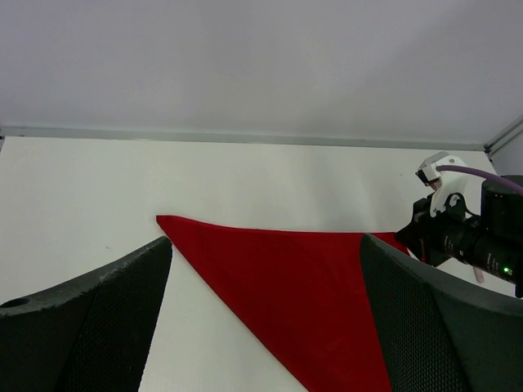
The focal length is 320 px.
* **end effector approach offset of the napkin at (x=303, y=285):** 157 mm
* **end effector lateral offset to the napkin at (x=303, y=285):** Right 66 mm
